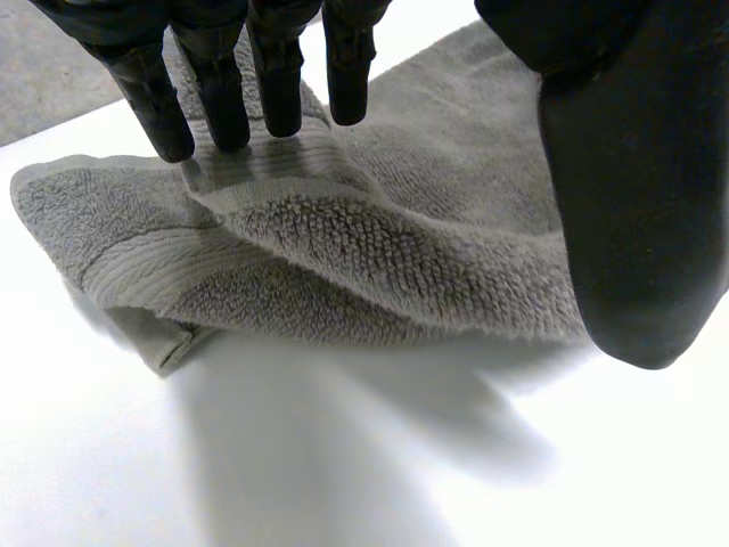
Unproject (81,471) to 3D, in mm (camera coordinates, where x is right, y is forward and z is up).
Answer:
(-109, 170, -75)

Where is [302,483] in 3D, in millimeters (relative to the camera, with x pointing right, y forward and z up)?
(-21, 151, -70)

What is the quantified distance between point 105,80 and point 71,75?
0.126 ft

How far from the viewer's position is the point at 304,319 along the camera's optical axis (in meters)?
0.171

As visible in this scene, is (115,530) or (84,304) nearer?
(115,530)

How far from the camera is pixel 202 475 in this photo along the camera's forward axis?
0.160 metres

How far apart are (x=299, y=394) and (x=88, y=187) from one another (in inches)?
5.02

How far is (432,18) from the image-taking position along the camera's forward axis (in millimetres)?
625

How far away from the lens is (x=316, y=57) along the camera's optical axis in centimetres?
57.1

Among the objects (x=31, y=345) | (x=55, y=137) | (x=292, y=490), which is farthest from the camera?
(x=55, y=137)

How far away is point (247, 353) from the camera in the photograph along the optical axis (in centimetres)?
19.1

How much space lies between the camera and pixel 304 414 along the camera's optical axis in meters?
0.167

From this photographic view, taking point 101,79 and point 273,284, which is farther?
point 101,79

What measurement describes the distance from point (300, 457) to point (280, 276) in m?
0.066

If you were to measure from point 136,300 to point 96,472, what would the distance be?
0.221 ft

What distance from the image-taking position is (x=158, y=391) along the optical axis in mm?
188

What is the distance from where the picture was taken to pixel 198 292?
0.168 m

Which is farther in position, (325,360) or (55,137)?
(55,137)

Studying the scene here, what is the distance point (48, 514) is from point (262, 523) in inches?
3.20

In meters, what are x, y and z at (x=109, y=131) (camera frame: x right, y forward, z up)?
(-0.292, 0.506, 0.166)

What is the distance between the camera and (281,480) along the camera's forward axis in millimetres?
152

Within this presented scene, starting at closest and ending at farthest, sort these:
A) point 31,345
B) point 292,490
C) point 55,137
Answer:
1. point 292,490
2. point 31,345
3. point 55,137

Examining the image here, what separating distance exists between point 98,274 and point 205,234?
4.3cm
